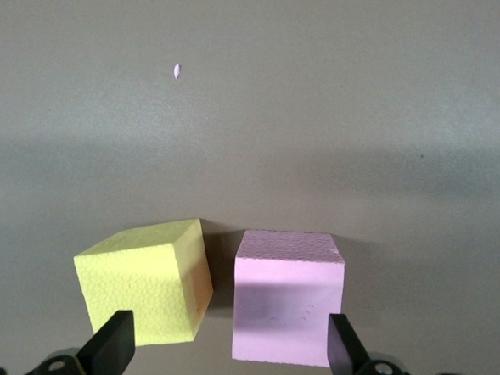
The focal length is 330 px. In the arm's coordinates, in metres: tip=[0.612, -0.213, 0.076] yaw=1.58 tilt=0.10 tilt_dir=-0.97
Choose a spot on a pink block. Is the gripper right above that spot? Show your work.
Pink block: pixel (288, 296)
Where the gripper would land: (237, 309)
Error right in the picture ≈ 0.028 m
Error up in the picture ≈ 0.009 m
Picture right, in the arm's axes = (cos(yaw), sin(yaw)) = (cos(1.58), sin(1.58)) = (-0.009, 1.000)
Picture up, in the arm's axes = (-sin(yaw), cos(yaw)) = (-1.000, -0.009)
Move = error right · picture right + error up · picture up = 0.028 · (-0.009, 1.000) + 0.009 · (-1.000, -0.009) = (-0.009, 0.028) m
Target = tip + move = (0.612, -0.213) + (-0.009, 0.028) = (0.603, -0.185) m
Distance to move = √((-0.009)² + 0.028²) = 0.029 m
Lined up (within 0.02 m)? 0.029 ≥ 0.02, so no
